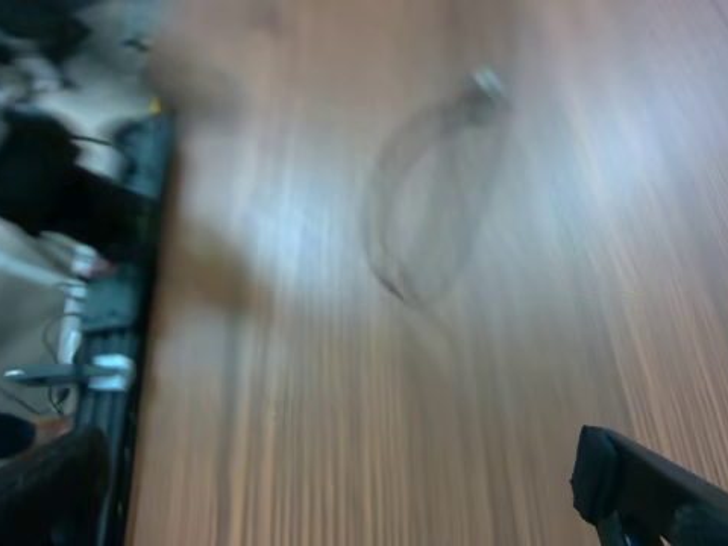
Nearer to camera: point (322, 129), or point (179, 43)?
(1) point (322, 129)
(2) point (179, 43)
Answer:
(1)
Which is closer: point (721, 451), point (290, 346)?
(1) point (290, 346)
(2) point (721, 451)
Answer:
(2)
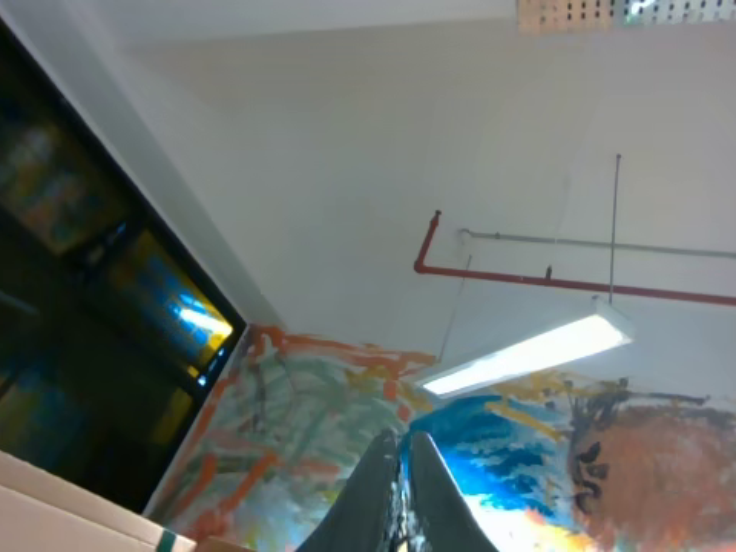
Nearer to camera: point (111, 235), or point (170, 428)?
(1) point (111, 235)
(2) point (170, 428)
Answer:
(1)
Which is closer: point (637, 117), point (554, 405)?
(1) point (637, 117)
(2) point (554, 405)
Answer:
(1)
